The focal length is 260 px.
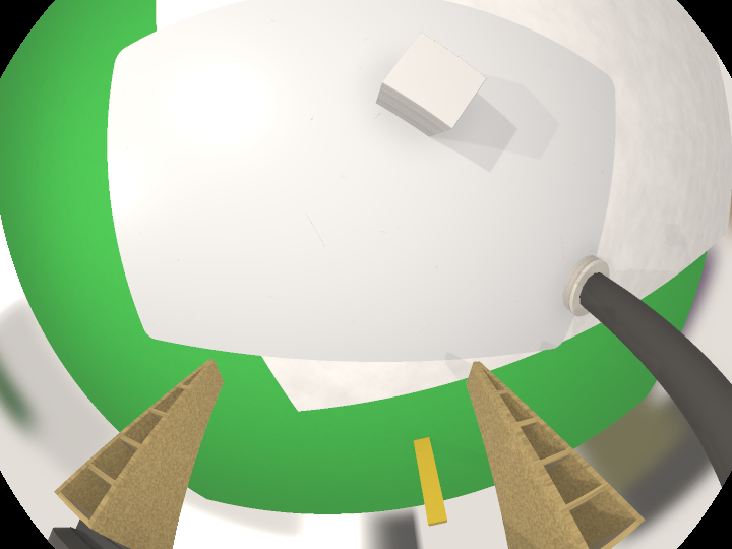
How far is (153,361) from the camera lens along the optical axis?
4.603 feet

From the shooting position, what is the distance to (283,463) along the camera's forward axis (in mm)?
1958

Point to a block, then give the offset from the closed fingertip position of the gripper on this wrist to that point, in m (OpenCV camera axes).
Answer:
(429, 86), offset (0.054, -0.168, 0.049)

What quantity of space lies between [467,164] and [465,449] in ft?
8.629

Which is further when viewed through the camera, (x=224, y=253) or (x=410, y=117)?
(x=224, y=253)

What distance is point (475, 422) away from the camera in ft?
5.707

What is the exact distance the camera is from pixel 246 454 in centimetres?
191.8

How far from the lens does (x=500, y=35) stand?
0.522ft

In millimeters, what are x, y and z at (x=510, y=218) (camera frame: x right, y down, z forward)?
(156, -61, 244)

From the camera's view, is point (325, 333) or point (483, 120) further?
point (325, 333)

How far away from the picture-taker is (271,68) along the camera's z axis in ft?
0.579

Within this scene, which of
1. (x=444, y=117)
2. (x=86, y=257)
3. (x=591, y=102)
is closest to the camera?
(x=444, y=117)

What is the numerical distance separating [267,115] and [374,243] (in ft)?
0.536

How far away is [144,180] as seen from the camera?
0.681ft

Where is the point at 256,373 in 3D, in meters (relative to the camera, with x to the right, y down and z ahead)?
(-0.675, 0.612, 1.418)

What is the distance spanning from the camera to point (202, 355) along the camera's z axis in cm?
136.1

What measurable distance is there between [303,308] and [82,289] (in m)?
2.320

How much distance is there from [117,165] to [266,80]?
0.727 ft
